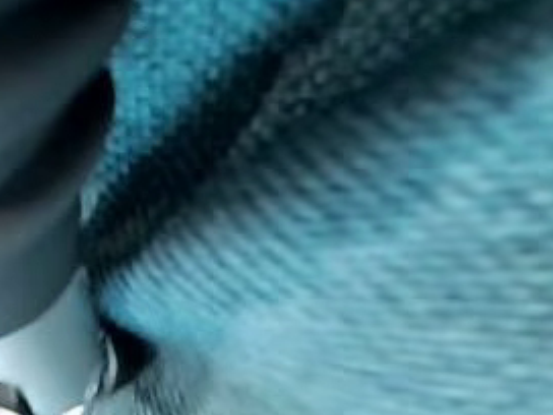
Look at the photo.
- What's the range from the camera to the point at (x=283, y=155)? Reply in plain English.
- Depth: 8.2 cm.
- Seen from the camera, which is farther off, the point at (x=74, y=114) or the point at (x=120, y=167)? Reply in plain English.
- The point at (x=120, y=167), I'd say.
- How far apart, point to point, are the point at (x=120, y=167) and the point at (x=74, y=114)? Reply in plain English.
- Roughly 2.6 cm in a straight line.
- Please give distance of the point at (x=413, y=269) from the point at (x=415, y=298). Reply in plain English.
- Looks like 0.3 cm.
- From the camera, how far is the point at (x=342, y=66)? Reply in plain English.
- Around 8.0 cm.
